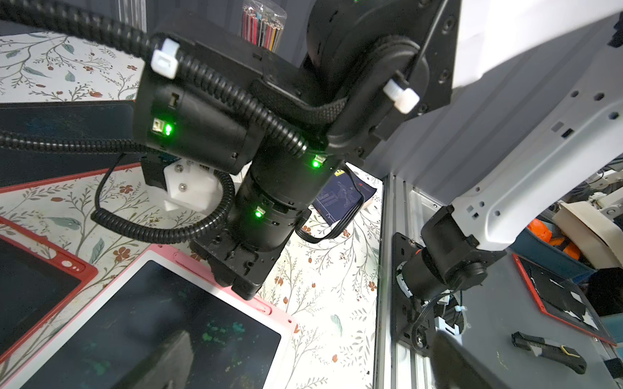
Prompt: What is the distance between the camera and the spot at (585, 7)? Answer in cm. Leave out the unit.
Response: 13

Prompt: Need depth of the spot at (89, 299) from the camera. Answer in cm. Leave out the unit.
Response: 22

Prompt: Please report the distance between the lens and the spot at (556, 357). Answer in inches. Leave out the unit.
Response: 16

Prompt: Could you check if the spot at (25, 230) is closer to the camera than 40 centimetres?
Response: yes

